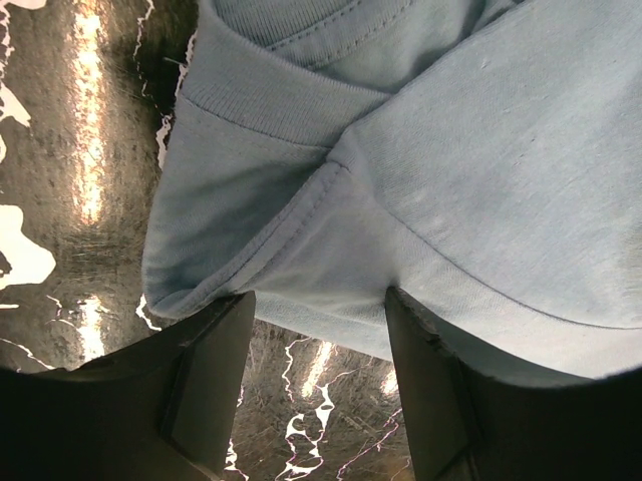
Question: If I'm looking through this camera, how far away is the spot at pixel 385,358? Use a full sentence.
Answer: The spot at pixel 385,358 has a depth from the camera of 7.2 in.

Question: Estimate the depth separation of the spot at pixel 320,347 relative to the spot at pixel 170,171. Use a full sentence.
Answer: The extra depth of the spot at pixel 320,347 over the spot at pixel 170,171 is 2.8 in.

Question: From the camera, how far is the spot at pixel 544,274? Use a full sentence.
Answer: The range from the camera to the spot at pixel 544,274 is 6.2 in.

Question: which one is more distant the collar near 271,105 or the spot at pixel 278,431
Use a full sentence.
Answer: Between the collar near 271,105 and the spot at pixel 278,431, the more distant from the lens is the spot at pixel 278,431.

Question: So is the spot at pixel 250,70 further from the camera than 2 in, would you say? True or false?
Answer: True

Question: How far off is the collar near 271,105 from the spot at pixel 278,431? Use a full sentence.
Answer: The estimated distance from the collar near 271,105 to the spot at pixel 278,431 is 7.2 in.

